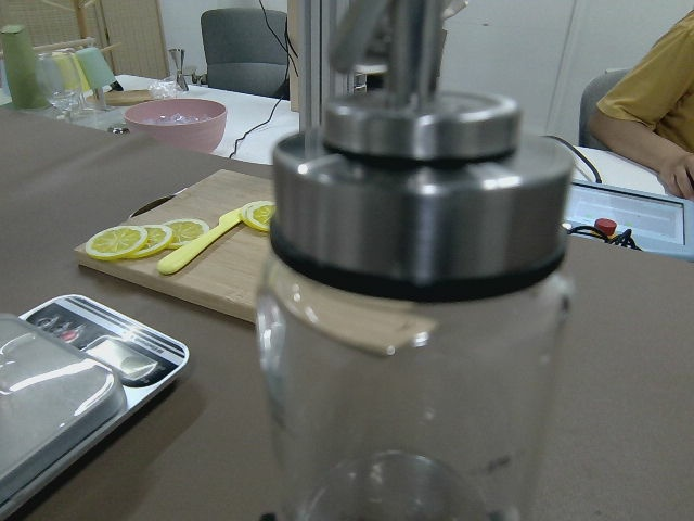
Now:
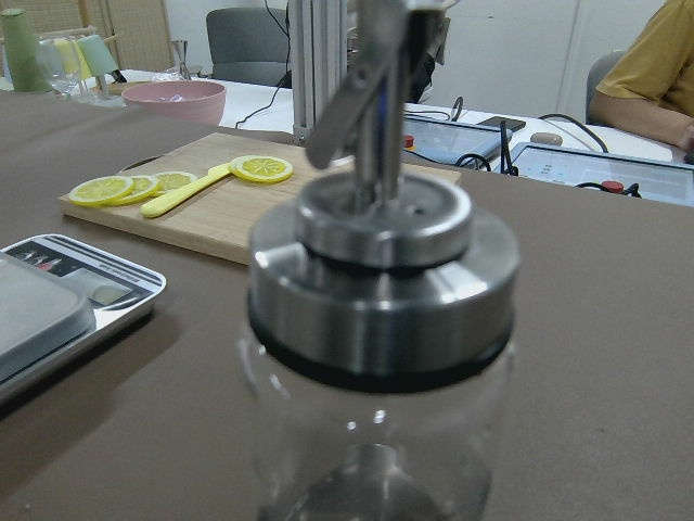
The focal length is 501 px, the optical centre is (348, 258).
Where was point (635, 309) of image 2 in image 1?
[630, 379]
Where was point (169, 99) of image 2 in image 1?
[170, 118]
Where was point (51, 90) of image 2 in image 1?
[51, 107]
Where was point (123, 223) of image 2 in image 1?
[140, 278]
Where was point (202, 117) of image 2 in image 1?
[203, 140]
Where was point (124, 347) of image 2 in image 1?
[151, 421]
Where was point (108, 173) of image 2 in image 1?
[120, 217]
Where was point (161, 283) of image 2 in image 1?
[184, 355]
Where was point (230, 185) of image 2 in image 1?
[241, 234]
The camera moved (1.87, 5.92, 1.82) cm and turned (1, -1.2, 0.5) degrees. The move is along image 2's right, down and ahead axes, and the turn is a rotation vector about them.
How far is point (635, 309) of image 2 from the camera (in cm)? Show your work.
Same point in image 1: (630, 379)
Lens distortion: small
With the camera's turn undone = (630, 379) rotated by (-1, 1.2, -0.5) degrees = (646, 387)
Parallax in y = 387 - 309 = 78 px
Pixels from centre = 387 - 258 = 129 px
Depth = (focal length * move down - pixels from centre * move ahead) / parallax = (501 * 5.92 - 129 * 1.82) / 78 = (2965.92 - 234.78) / 78 = 2731.14 / 78 = 35.0 cm
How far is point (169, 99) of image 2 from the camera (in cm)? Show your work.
Same point in image 1: (170, 118)
Lens distortion: small
With the camera's turn undone = (170, 118) rotated by (-1, 1.2, -0.5) degrees = (181, 130)
Parallax in y = 130 - 99 = 31 px
Pixels from centre = 130 - 258 = -128 px
Depth = (focal length * move down - pixels from centre * move ahead) / parallax = (501 * 5.92 - (-128) * 1.82) / 31 = (2965.92 - (-232.96)) / 31 = 3198.88 / 31 = 103.2 cm
